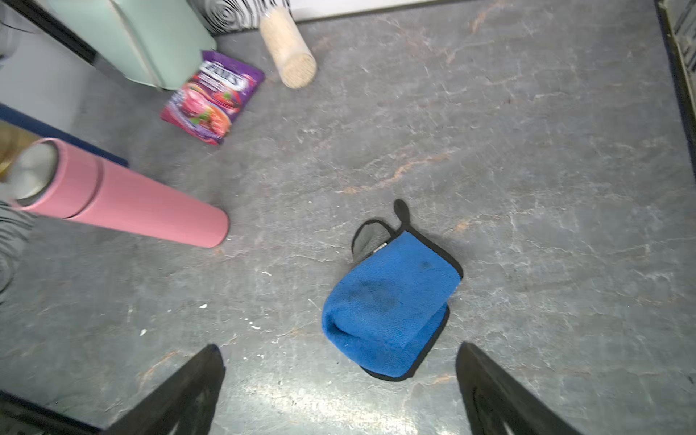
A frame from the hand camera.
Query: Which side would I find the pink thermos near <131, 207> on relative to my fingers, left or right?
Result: left
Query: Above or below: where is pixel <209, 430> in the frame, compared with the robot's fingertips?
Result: below
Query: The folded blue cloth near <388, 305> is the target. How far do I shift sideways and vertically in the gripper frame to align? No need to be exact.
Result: right: 2 inches; down: 5 inches
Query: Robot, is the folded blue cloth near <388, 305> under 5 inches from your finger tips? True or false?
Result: false
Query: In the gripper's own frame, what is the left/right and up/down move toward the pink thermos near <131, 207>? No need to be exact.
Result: left: 9 inches; down: 1 inch
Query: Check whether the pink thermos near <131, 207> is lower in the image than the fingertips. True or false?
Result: false
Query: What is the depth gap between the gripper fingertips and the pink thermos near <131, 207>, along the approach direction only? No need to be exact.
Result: 7 inches
